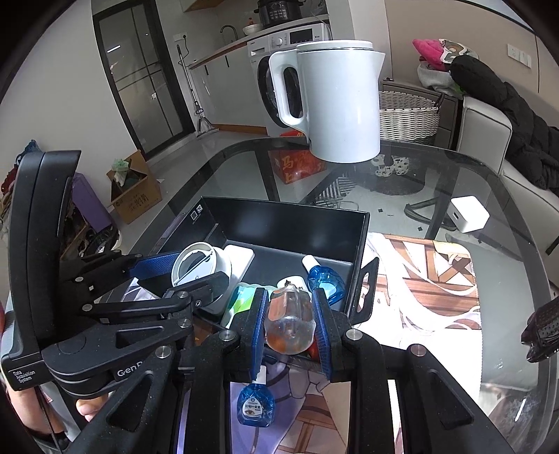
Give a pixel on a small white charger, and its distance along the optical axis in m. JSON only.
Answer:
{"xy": [468, 213], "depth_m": 0.207}

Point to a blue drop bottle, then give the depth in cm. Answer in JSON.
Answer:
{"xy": [323, 278], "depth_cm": 19.4}

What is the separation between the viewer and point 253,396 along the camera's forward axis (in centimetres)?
13.3

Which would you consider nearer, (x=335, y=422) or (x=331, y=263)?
(x=335, y=422)

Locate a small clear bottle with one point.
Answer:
(289, 320)

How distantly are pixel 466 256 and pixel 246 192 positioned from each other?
34.1 centimetres

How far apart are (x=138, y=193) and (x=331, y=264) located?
1424mm

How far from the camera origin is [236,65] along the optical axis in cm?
123.2

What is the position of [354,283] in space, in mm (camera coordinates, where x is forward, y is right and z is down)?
(126, 40, 26)

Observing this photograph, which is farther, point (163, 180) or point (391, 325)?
point (163, 180)

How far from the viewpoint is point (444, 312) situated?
0.16 metres

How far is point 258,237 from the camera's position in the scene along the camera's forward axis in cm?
23.8

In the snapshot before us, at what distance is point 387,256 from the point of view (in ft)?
0.71

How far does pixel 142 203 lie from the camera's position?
118.9 centimetres

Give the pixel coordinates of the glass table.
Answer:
(489, 182)

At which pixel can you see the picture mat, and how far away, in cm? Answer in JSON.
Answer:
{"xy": [437, 279], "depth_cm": 18.4}

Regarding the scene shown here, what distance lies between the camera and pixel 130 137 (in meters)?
1.15

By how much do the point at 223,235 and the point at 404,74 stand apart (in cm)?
152.9

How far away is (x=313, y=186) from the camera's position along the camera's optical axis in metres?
0.33

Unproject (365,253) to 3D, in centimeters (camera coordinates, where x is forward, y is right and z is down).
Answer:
(22.3, 8.3, 1.2)

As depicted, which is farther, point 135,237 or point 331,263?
point 135,237

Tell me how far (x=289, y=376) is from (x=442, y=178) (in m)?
0.38
